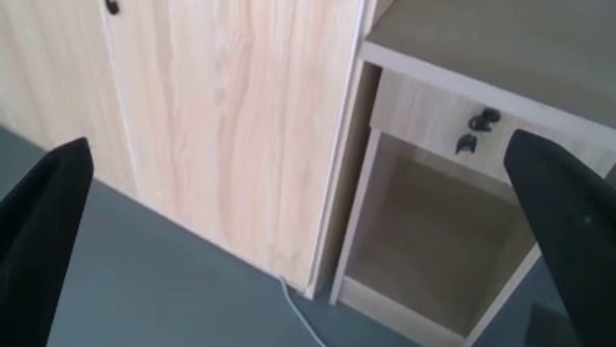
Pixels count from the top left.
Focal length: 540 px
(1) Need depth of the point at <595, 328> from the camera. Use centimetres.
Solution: Approximately 10.4 cm.
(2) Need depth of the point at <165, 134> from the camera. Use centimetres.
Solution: Approximately 99.7 cm.
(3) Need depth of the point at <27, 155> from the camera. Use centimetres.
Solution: Approximately 130.1 cm.
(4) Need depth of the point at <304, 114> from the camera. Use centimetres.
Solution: Approximately 81.2 cm.
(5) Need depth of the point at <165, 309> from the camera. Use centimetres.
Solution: Approximately 111.7 cm.
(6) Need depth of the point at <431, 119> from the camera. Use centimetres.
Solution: Approximately 73.2 cm.
